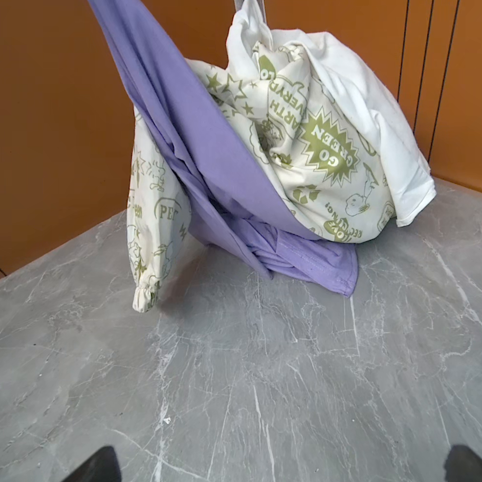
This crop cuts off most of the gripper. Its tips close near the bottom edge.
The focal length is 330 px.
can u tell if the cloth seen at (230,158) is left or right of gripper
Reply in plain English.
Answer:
To grasp the cloth seen at (230,158), the jaws have to slide left.
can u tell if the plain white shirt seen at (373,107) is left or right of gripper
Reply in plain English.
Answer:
To grasp the plain white shirt seen at (373,107), the jaws have to slide right.
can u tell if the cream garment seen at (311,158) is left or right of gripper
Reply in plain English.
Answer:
To grasp the cream garment seen at (311,158), the jaws have to slide right.
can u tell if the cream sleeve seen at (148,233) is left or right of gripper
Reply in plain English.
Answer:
To grasp the cream sleeve seen at (148,233), the jaws have to slide left.
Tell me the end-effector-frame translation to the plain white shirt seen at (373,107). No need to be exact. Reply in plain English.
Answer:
In the gripper's frame, the offset from the fingertips to the plain white shirt seen at (373,107) is 100 mm right, 78 mm up and 320 mm forward.
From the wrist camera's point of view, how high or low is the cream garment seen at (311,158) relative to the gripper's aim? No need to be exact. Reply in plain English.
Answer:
In the eye-in-hand camera, the up/down gap between the gripper's aim and the cream garment seen at (311,158) is 34 mm up.
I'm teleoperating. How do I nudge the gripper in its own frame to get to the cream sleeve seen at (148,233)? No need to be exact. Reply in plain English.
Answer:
The hand-frame displacement from the fingertips to the cream sleeve seen at (148,233) is 131 mm left, 29 mm down and 254 mm forward.
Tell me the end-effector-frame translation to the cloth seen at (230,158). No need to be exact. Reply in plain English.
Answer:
Using the gripper's own axes, the move from the fingertips to the cloth seen at (230,158) is 47 mm left, 37 mm up and 270 mm forward.
